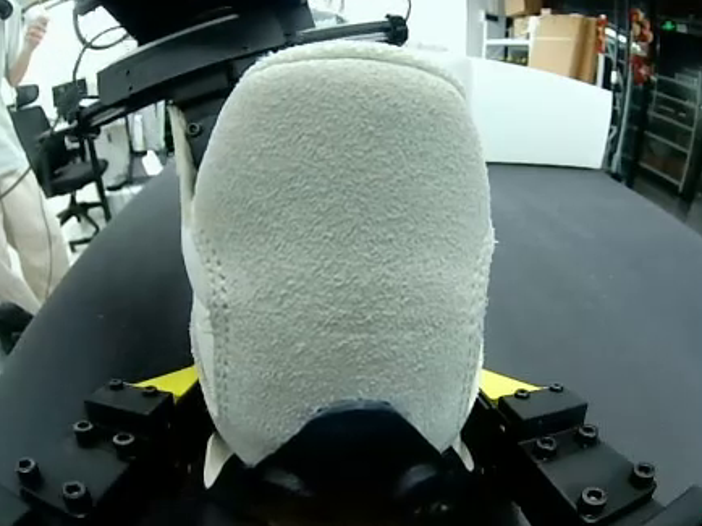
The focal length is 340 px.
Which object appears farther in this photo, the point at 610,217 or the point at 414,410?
the point at 610,217

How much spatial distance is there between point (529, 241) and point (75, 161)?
270.1 centimetres

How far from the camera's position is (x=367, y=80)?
0.178ft

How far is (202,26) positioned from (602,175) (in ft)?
1.98

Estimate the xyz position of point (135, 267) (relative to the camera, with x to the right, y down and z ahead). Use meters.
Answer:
(-0.148, 0.005, 0.203)

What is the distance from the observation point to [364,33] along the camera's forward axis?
117 millimetres

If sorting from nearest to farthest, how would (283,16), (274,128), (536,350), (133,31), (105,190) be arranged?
(274,128) → (133,31) → (283,16) → (536,350) → (105,190)

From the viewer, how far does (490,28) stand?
3791 millimetres

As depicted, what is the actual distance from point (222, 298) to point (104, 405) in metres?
0.04

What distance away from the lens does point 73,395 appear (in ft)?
0.37

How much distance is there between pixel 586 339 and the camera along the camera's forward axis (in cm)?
15.4

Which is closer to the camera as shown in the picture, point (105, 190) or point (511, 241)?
point (511, 241)

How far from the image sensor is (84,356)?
0.435 feet

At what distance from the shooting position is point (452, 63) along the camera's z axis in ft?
1.30

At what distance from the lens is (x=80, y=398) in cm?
11.2

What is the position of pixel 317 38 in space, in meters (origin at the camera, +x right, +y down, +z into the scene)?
(-0.012, -0.087, 0.112)

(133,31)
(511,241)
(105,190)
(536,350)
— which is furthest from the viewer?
(105,190)

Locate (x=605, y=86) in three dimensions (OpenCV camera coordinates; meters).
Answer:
(2.397, -1.591, 2.208)

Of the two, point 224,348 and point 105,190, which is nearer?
point 224,348

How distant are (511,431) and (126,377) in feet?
0.50

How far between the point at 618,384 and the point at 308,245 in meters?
0.17

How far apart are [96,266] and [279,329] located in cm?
22.5

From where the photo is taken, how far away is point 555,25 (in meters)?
2.33
